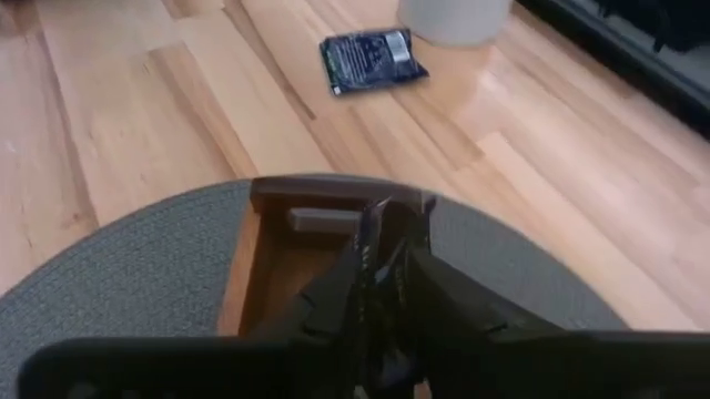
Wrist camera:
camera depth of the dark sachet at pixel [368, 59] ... 11 inches
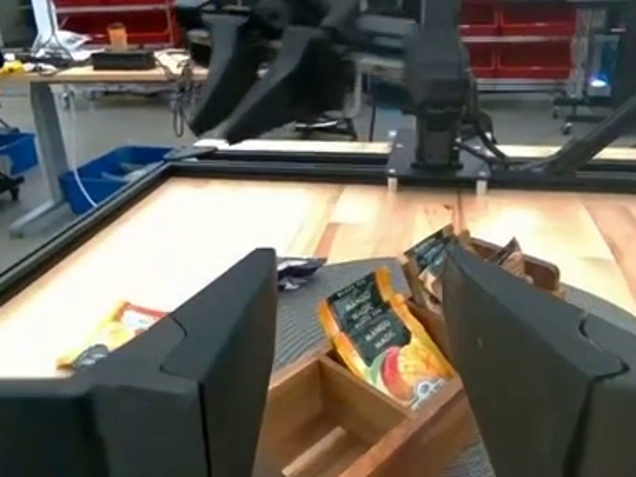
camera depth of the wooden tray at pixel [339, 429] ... 12 inches
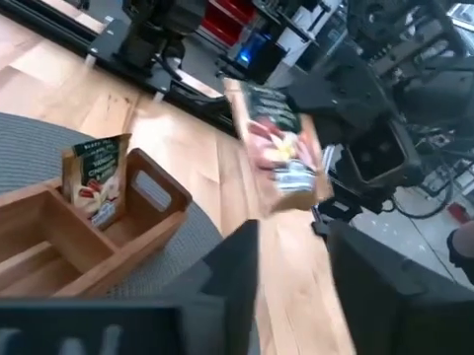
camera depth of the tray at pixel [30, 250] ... 9 inches
